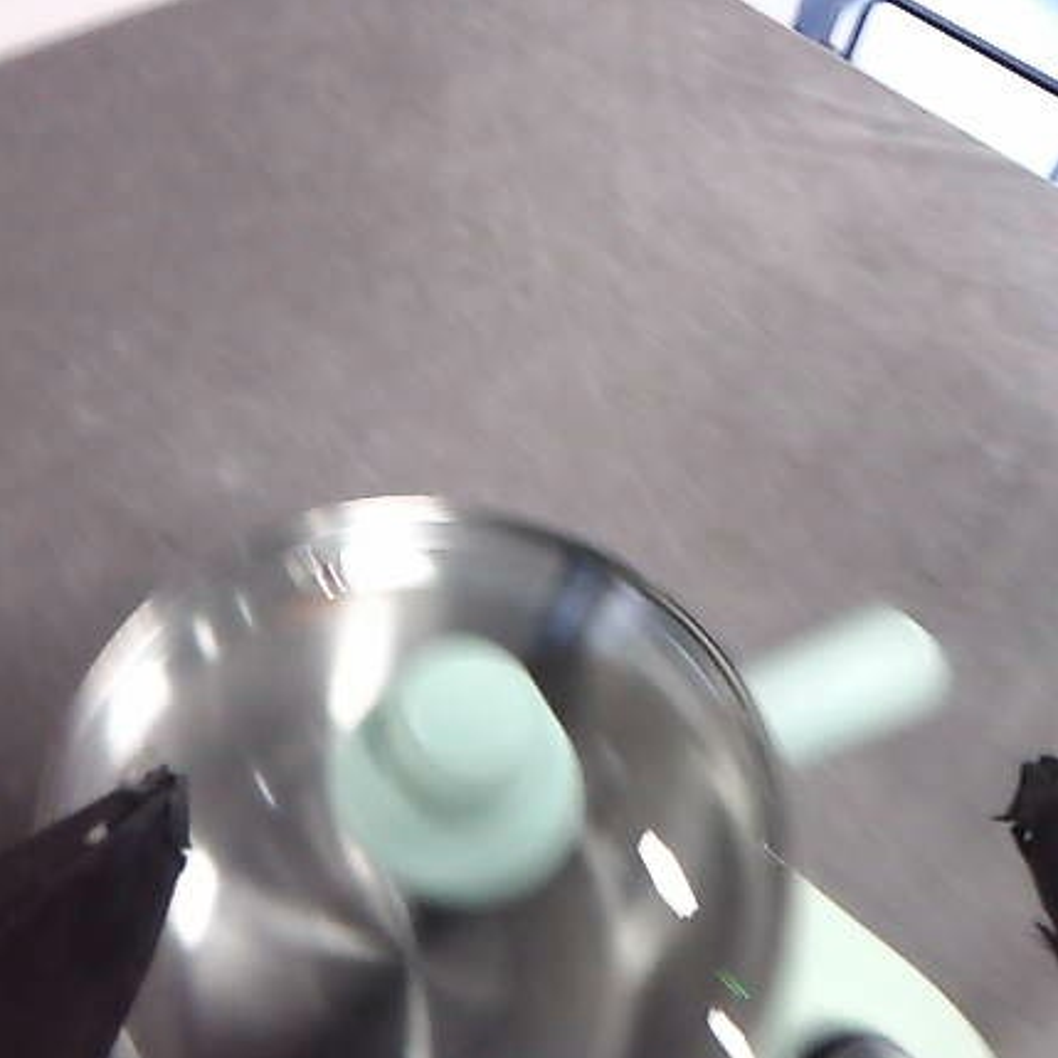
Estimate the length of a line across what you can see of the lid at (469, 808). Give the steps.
True size ≈ 15.4 cm
Edge pixels: (43, 808), (775, 808)
Size in pixels = 775 − 43 = 732 px
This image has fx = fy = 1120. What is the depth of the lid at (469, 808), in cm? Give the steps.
Distance from the camera = focal length × true size / size in pixels = 1120 × 15.4 / 732 = 23.6 cm
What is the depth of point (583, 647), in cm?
27.0
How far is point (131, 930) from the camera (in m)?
0.110
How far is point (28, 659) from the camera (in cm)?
39.1
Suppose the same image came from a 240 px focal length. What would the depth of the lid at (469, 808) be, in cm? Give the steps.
Distance from the camera = focal length × true size / size in pixels = 240 × 15.4 / 732 = 5.0 cm
